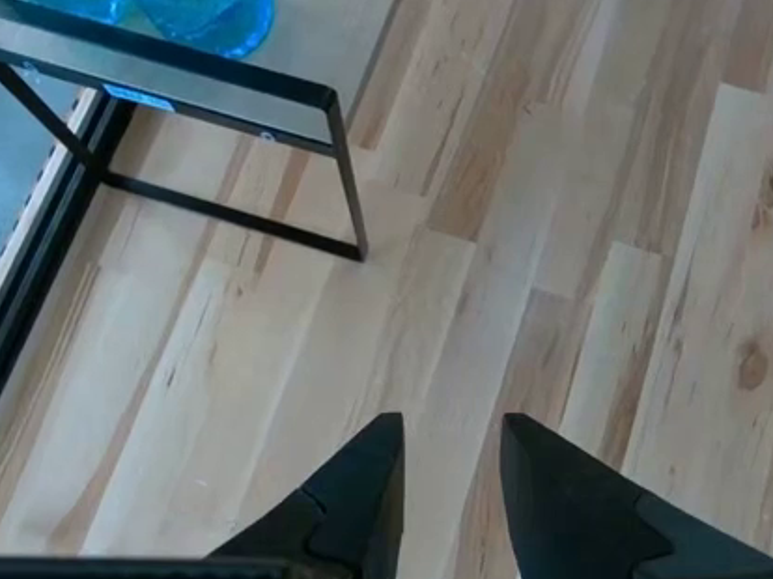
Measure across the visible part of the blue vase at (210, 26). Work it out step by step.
Actual size ≈ 5.3 cm
Edge pixels: (154, 26), (269, 26)
Size in pixels = 269 - 154 = 115 px
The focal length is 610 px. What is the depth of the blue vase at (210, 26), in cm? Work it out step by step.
Depth = focal length * actual size / size in pixels = 610 * 5.3 / 115 = 28.1 cm
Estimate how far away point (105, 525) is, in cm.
38.6
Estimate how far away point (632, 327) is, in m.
0.402
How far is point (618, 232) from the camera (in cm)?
41.7
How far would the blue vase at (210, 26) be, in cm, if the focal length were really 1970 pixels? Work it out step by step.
Depth = focal length * actual size / size in pixels = 1970 * 5.3 / 115 = 90.8 cm
